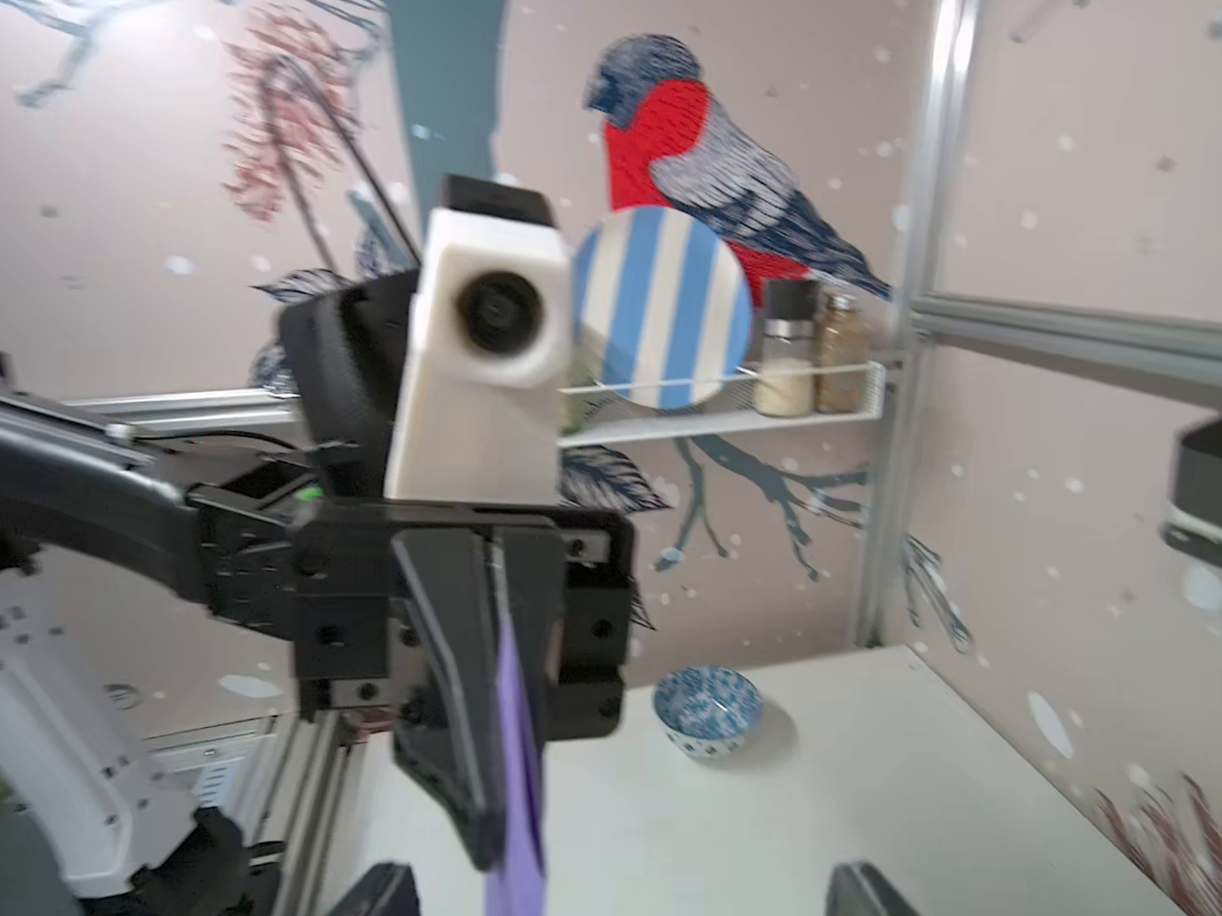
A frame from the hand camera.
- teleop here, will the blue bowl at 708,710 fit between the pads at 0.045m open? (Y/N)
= N
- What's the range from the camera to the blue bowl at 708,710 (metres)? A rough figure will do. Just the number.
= 0.72
